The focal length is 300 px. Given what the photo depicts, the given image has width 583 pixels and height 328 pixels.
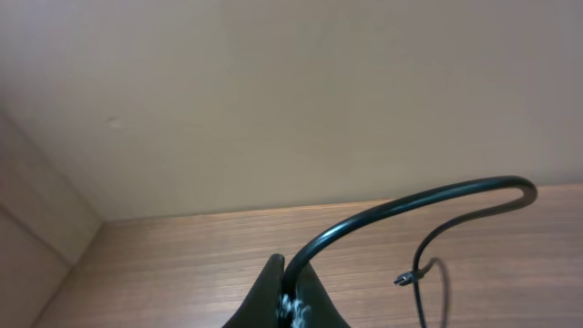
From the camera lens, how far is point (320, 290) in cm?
6.9

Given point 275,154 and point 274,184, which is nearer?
point 275,154

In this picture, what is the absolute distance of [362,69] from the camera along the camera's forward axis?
417mm

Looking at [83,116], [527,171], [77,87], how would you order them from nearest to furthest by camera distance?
[77,87] < [83,116] < [527,171]

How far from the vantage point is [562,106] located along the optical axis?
437 mm

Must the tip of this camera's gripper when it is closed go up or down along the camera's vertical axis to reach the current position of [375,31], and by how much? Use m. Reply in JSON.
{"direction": "up", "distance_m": 0.207}

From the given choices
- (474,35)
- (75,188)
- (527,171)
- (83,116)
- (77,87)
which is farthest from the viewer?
(75,188)

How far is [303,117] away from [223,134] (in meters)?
0.14

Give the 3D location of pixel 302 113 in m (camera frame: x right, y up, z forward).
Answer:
(0.017, 0.081, 0.467)

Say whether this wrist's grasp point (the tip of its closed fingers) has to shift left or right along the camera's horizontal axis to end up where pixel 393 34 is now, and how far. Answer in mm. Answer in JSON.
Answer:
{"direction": "right", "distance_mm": 133}

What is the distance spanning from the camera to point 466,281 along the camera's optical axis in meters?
0.41

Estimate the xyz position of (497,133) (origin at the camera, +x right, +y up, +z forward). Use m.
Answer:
(0.334, 0.051, 0.475)

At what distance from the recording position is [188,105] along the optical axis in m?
0.47

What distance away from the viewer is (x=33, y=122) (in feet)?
1.64

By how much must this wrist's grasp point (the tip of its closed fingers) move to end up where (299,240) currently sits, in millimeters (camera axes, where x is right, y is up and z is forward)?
(14, -102, 431)

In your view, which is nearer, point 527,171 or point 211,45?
point 211,45

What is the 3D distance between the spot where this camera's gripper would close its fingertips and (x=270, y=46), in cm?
36.4

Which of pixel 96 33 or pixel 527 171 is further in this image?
pixel 527 171

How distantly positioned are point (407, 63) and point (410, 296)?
32.8cm

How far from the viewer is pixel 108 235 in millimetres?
639

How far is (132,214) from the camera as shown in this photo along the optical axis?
25.52 inches

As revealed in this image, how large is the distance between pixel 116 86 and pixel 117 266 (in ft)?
1.13

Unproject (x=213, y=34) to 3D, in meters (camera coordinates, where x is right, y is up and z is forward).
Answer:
(-0.105, 0.175, 0.393)

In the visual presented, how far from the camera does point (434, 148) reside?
501 mm

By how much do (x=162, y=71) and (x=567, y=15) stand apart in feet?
1.76

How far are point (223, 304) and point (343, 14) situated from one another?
45.6 cm

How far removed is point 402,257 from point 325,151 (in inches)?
8.27
